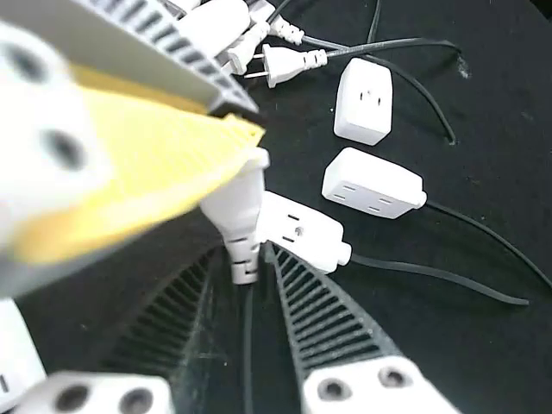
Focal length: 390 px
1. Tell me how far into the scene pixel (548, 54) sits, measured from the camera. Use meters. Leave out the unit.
0.328
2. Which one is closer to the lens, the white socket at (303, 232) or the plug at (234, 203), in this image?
plug
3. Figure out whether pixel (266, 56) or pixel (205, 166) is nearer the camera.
pixel (205, 166)
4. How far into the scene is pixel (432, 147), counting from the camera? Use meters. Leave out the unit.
0.262
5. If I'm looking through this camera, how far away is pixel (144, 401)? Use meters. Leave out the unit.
0.071
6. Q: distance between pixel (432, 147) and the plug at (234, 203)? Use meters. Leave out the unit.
0.194
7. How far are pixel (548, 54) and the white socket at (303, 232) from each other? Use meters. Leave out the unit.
0.289
